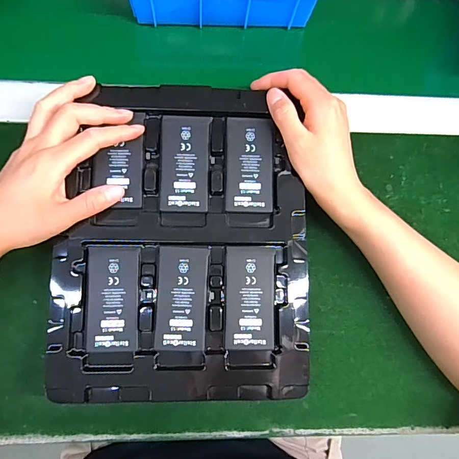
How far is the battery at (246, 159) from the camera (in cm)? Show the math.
Edges: (249, 118), (249, 213)
Real size: about 8.6 cm
Size in the image = 213 - 118 = 95 px
Focal length: about 380 px
Distance = focal length * real size / size in the image = 380 * 8.6 / 95 = 34.4 cm
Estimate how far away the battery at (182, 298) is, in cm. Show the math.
Edges: (184, 247), (178, 350)
Real size: about 8.9 cm
Size in the image = sqrt((184 - 178)^2 + (350 - 247)^2) = 103 px
Distance = focal length * real size / size in the image = 380 * 8.9 / 103 = 32.8 cm
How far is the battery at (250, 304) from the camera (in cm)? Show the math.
Edges: (250, 246), (249, 350)
Real size: about 9.0 cm
Size in the image = sqrt((250 - 249)^2 + (350 - 246)^2) = 104 px
Distance = focal length * real size / size in the image = 380 * 9.0 / 104 = 32.9 cm
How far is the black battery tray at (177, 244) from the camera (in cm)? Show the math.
Edges: (175, 85), (175, 402)
Real size: about 27.8 cm
Size in the image = 402 - 85 = 317 px
Distance = focal length * real size / size in the image = 380 * 27.8 / 317 = 33.3 cm
